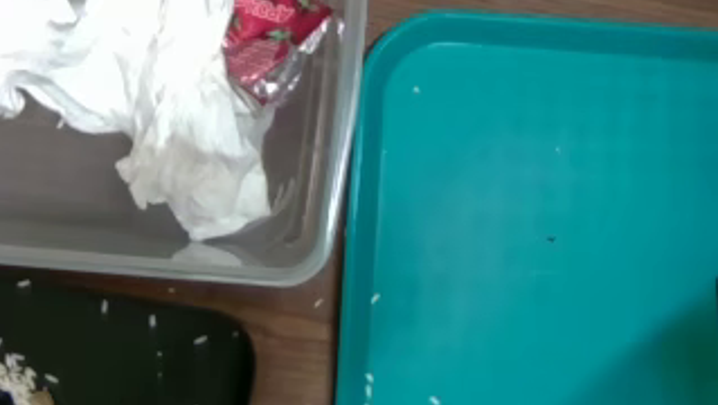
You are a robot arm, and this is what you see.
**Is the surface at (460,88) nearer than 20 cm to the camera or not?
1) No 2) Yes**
1) No

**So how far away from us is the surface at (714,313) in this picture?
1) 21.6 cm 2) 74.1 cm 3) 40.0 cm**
3) 40.0 cm

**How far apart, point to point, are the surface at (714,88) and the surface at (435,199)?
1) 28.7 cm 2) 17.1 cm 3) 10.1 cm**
2) 17.1 cm

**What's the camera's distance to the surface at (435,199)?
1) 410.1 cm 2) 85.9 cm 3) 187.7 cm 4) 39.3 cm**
4) 39.3 cm

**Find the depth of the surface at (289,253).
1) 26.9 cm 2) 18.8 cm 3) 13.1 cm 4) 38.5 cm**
4) 38.5 cm

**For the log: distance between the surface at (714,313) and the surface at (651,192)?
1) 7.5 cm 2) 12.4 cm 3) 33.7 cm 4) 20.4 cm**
1) 7.5 cm

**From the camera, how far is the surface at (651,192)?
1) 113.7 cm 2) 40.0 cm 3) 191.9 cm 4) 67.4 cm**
2) 40.0 cm

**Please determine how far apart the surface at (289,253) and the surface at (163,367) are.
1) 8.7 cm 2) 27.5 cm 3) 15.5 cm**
1) 8.7 cm

